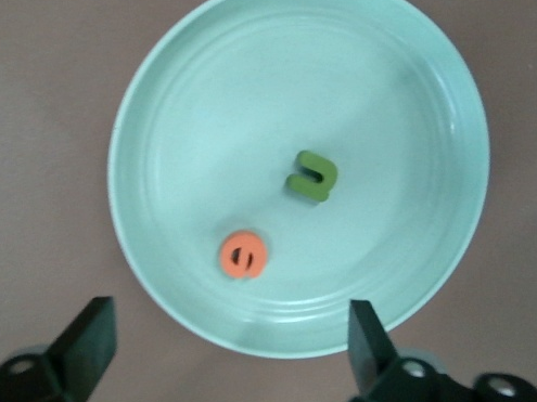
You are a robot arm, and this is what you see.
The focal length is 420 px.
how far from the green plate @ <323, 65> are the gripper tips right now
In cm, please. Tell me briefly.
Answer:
13.2 centimeters away.
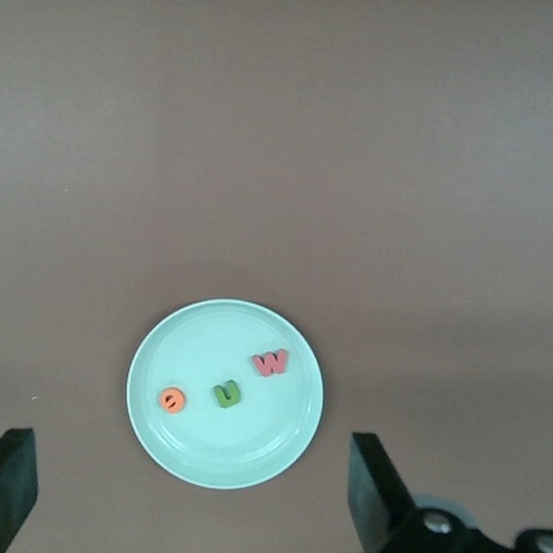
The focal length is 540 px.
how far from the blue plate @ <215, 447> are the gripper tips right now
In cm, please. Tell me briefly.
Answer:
42.6 centimeters away.
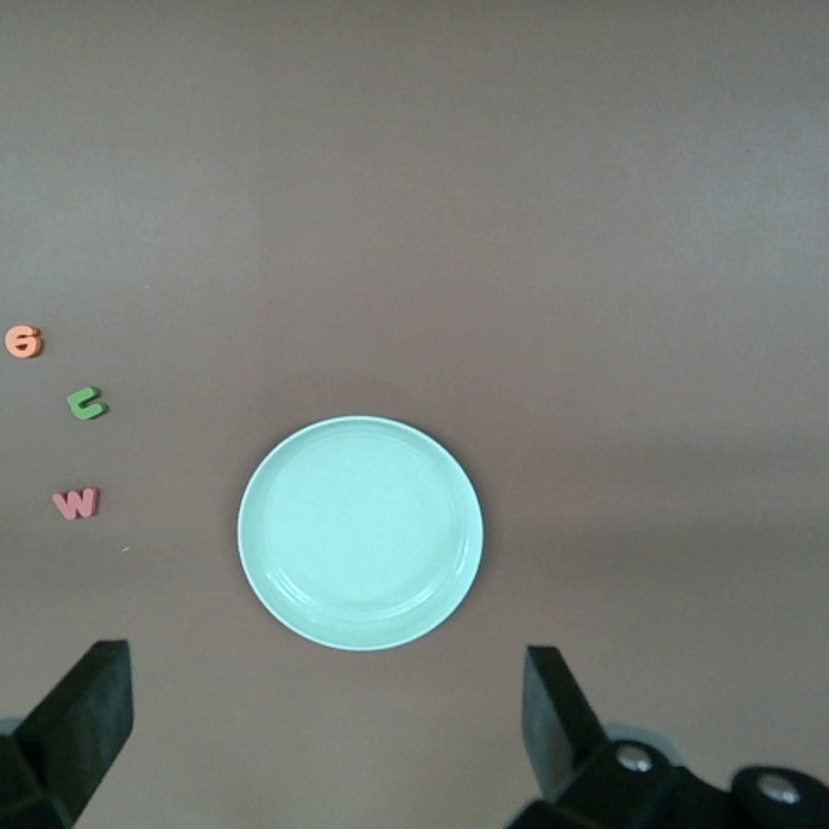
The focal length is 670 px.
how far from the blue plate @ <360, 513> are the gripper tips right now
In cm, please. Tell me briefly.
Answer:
39.2 centimeters away.
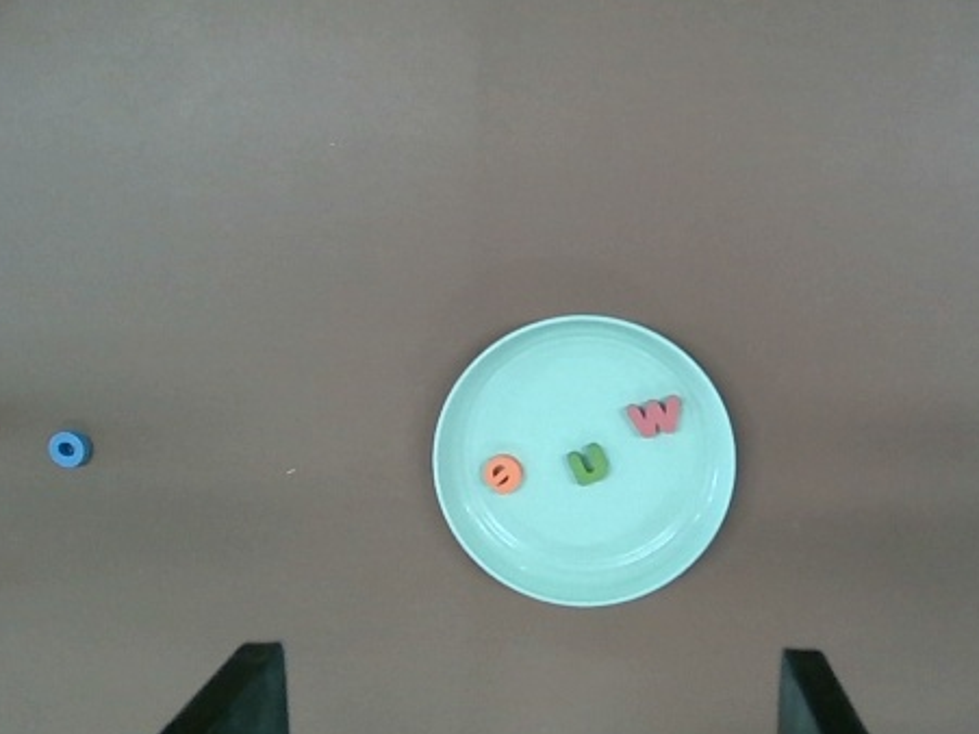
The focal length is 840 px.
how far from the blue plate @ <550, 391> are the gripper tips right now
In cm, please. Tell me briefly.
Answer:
39.8 centimeters away.
